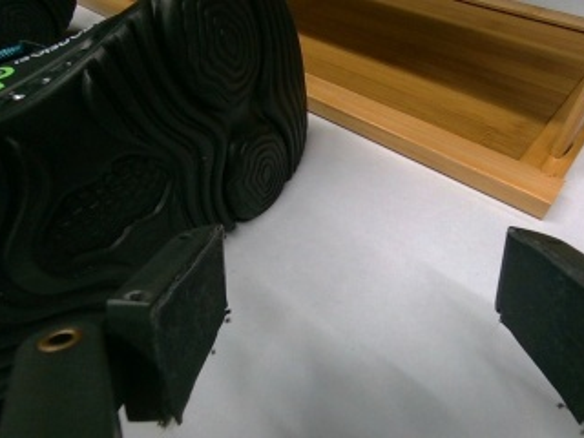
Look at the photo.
1. How far into the scene is the spot at (4, 194), counting from the camera (meters)? Number only.
0.094
2. For the spot at (170, 97) and the spot at (404, 72), whose distance to the camera is larger?
spot at (404, 72)
3. What's the z-distance of the spot at (103, 90) from the camera (meters)? Number only.
0.103
4. Give the depth of the spot at (24, 166) relative to the camera. (in meters) Number only.
0.096
5. farther from camera: the spot at (126, 81) or the spot at (462, 28)?
spot at (462, 28)
6. Not the pixel distance, the real one: how far is the spot at (170, 97) from the spot at (126, 81) (meters)? Number only.
0.013
7. If I drew a straight line from the spot at (103, 90) to the spot at (462, 28), how long would it be (meters)? Number only.
0.278
